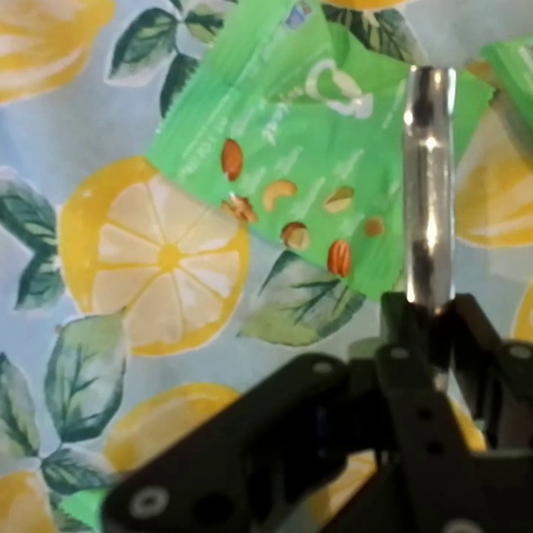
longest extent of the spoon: 7.3 cm
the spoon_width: 1.4 cm
